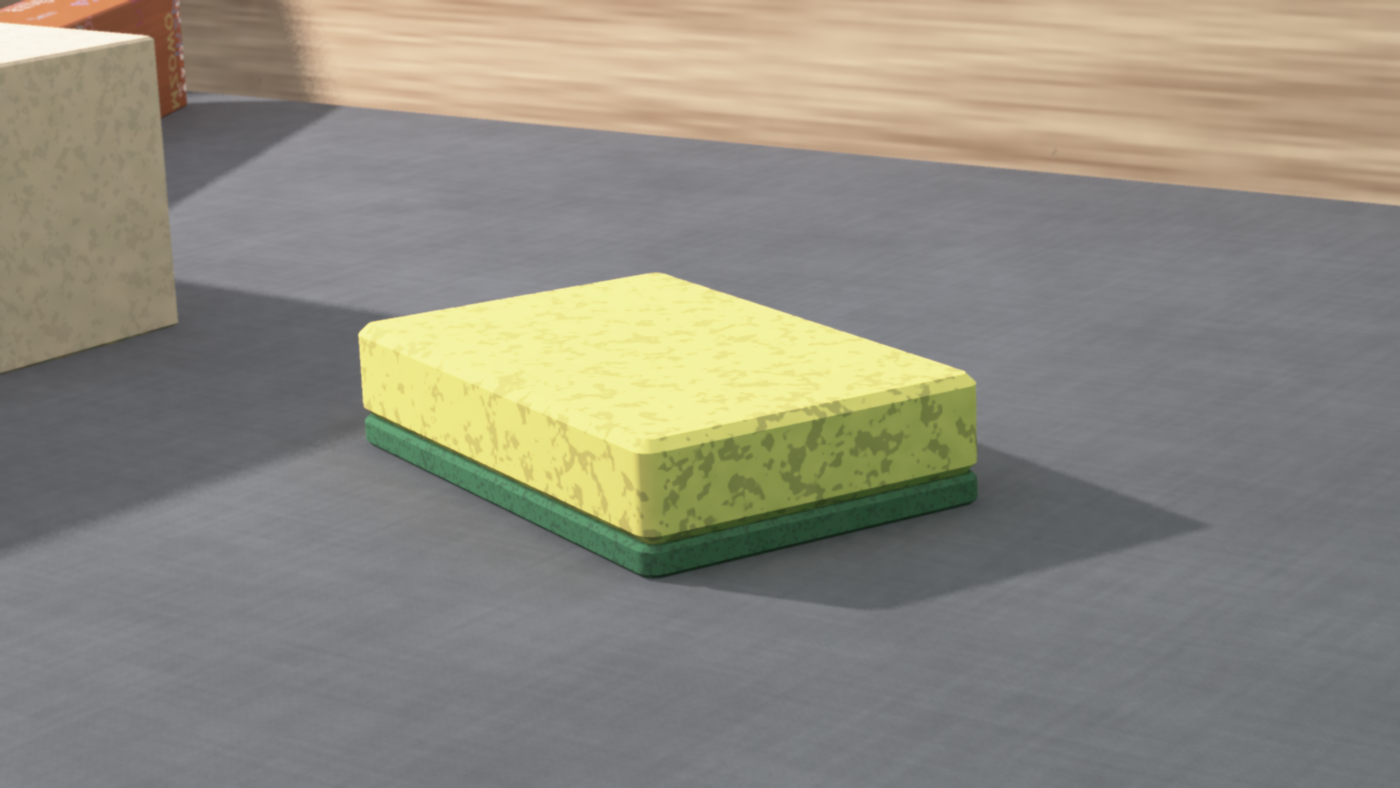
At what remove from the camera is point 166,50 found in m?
1.000

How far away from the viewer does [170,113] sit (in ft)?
3.300

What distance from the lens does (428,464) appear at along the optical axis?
1.892 feet

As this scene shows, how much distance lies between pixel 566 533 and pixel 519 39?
0.485 m

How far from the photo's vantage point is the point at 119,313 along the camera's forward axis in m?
0.691

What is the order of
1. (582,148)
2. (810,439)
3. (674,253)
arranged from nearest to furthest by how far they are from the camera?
(810,439)
(674,253)
(582,148)

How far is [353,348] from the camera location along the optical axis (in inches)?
26.73

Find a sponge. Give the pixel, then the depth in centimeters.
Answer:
(670, 420), 51.7 centimeters

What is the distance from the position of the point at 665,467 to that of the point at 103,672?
0.332 feet

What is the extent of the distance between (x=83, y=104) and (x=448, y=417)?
160 mm

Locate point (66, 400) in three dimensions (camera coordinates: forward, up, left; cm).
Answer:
(64.3, -0.1, 13.9)

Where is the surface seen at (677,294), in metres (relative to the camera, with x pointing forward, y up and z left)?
(0.610, 0.021, 0.005)

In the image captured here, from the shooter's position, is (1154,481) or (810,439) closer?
(810,439)

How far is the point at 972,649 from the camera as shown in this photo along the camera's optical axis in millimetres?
472

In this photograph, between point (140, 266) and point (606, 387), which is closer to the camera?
point (606, 387)

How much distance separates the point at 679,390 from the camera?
0.536m

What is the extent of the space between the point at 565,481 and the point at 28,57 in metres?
0.206

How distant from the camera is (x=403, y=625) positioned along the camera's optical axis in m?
0.493
